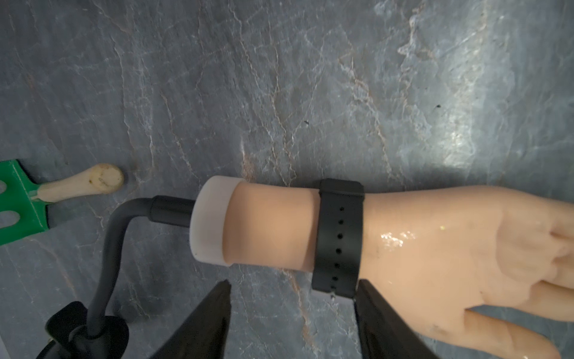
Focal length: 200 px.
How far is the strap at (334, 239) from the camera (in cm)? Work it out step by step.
True size ≈ 2.1 cm
Edges: (317, 238), (361, 241)
Size in the image = √((361 − 317)² + (241 − 238)²) = 44 px
Depth = focal length × true size ÷ size in the image = 200 × 2.1 ÷ 44 = 9.5 cm
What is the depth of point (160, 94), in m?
0.15
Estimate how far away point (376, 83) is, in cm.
12.0
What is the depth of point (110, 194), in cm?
18.6
